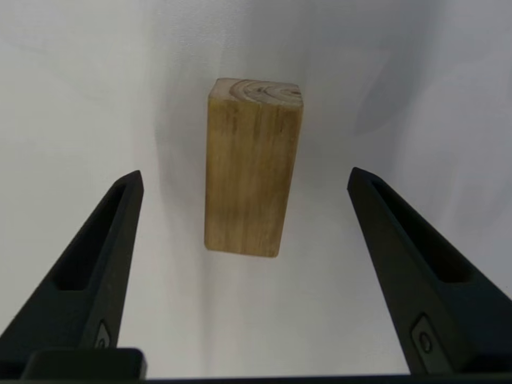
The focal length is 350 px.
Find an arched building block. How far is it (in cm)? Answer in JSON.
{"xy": [252, 165], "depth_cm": 11.0}
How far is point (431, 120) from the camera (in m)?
0.125
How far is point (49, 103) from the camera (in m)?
0.137
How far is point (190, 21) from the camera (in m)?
0.116
